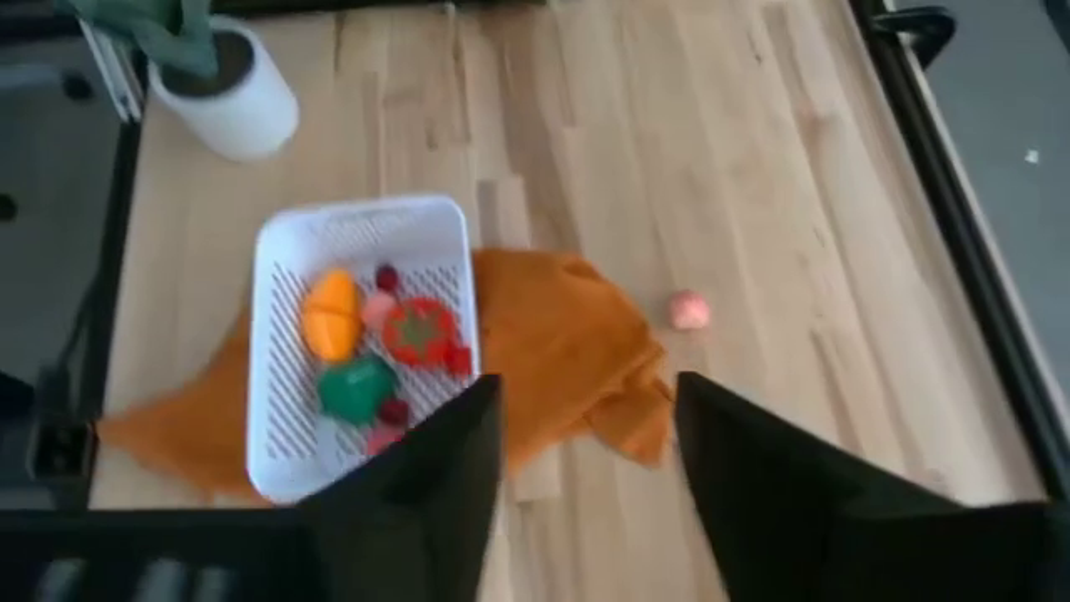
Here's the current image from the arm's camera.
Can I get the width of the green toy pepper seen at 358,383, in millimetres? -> 45 millimetres
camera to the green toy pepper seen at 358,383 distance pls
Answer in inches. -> 15.6 inches
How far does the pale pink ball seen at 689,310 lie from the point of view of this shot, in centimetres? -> 43.4 centimetres
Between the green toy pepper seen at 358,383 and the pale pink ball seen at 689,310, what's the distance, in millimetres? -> 261 millimetres
